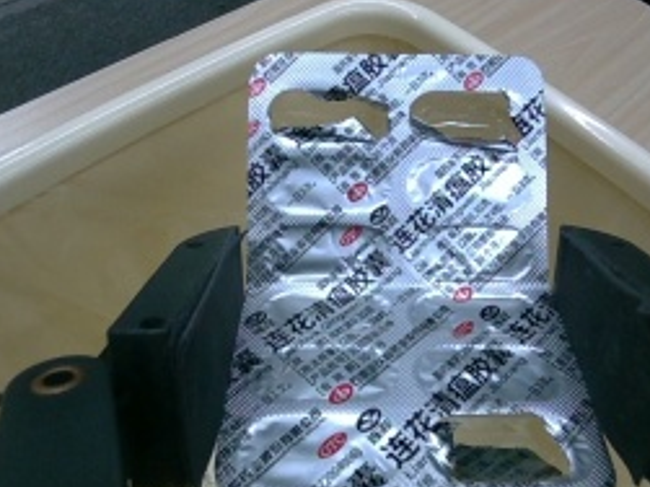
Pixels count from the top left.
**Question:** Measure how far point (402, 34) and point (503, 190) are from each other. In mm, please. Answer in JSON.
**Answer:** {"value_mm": 88}

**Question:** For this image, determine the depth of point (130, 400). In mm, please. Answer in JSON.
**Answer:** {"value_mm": 69}

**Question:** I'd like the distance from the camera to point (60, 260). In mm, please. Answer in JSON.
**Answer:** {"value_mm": 156}

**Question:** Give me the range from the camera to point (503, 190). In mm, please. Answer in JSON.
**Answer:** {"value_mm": 101}

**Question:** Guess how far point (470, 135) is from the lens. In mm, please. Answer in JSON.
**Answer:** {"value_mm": 104}

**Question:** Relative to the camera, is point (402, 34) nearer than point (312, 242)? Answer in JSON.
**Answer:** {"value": false}

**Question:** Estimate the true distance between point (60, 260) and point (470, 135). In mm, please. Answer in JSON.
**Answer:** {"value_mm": 114}

